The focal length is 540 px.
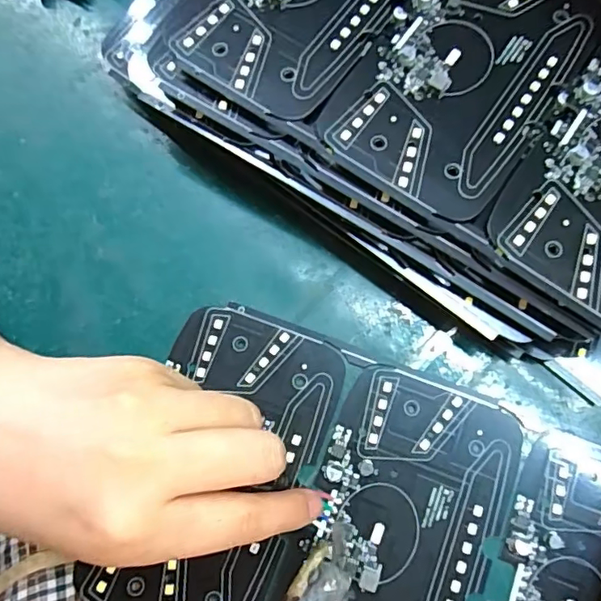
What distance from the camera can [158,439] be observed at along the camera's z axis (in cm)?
16.9

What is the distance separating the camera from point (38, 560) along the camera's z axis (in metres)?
0.293

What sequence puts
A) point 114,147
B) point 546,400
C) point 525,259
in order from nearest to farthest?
point 525,259
point 546,400
point 114,147

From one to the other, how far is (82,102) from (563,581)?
0.315 meters

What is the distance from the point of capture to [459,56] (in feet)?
0.740

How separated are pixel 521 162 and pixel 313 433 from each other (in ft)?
0.462

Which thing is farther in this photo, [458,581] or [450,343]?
[450,343]

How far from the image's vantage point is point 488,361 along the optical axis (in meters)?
0.230

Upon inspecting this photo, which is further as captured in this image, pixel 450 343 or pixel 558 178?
pixel 450 343

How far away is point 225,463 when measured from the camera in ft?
0.573

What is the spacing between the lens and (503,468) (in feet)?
0.712

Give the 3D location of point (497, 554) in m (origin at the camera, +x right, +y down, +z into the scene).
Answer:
(0.080, 0.102, 0.207)

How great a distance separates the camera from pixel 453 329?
0.235m

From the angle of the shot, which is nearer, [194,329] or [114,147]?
[194,329]

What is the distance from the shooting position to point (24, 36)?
304mm

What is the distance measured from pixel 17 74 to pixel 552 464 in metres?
0.324

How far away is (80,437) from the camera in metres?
0.168

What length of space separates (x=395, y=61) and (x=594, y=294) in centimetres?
12.5

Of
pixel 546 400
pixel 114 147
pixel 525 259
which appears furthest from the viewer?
pixel 114 147

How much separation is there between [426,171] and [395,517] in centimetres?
14.1

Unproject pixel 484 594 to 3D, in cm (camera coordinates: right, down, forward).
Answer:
(7.3, 11.6, 20.4)

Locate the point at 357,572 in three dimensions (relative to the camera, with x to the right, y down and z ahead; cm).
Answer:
(2.3, 10.9, 21.1)

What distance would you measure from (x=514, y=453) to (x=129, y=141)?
0.234 metres
